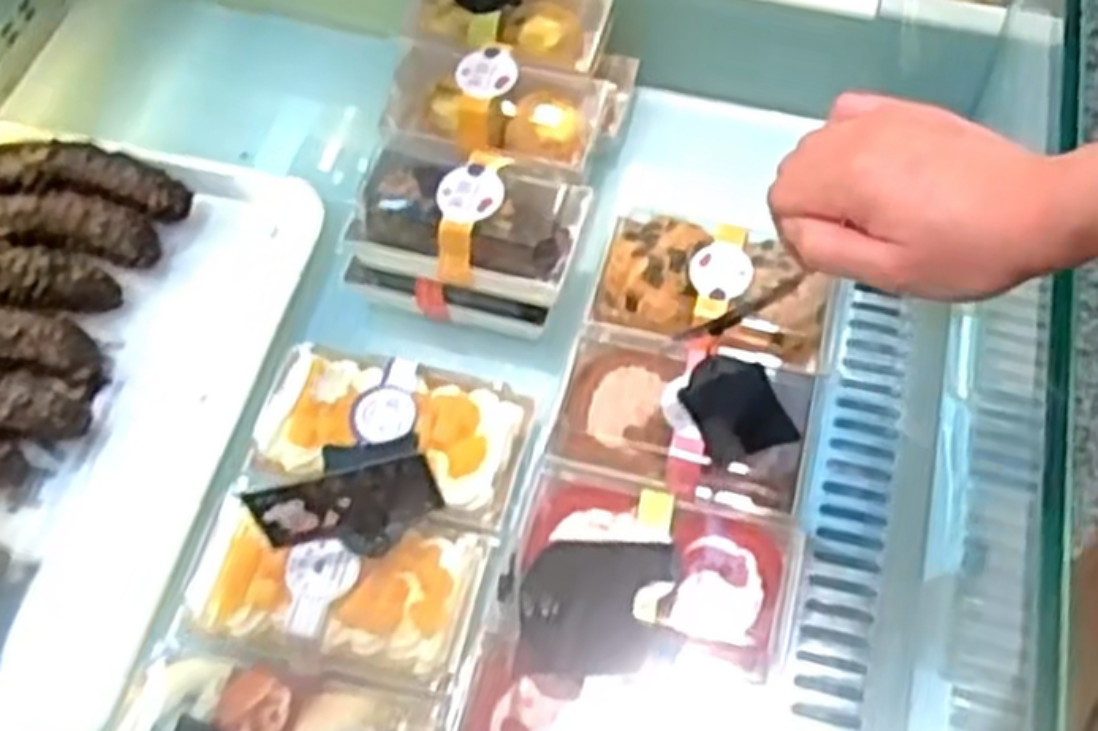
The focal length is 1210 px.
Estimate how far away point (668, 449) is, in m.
0.681
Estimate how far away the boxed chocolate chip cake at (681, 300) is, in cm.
75.1
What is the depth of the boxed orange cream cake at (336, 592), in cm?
65.4
